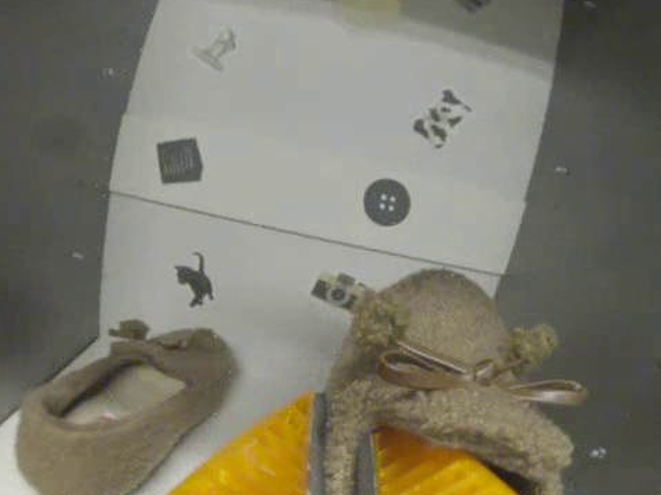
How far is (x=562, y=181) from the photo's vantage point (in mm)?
289

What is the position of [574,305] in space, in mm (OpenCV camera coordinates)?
(154, 45, 253)

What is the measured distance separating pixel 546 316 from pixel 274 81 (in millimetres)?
277

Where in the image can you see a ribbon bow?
(466,373)

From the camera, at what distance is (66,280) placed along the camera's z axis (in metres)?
0.293

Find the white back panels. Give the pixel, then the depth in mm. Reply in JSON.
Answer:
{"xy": [336, 116], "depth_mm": 320}

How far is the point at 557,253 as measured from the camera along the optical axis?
0.283m

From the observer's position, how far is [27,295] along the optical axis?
240 millimetres

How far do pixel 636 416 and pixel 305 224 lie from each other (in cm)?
27.2

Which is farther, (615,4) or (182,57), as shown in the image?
(182,57)

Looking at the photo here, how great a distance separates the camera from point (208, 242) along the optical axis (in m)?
0.347

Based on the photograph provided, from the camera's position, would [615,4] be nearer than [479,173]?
Yes

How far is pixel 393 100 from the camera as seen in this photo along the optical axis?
12.49 inches

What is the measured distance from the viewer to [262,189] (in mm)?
335

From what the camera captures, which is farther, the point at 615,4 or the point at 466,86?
the point at 466,86

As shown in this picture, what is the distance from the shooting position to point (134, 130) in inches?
12.65

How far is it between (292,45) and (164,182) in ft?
0.518

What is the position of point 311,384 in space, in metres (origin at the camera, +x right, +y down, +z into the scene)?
(-0.017, 0.136, 0.370)

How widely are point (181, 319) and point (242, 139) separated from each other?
0.587 feet
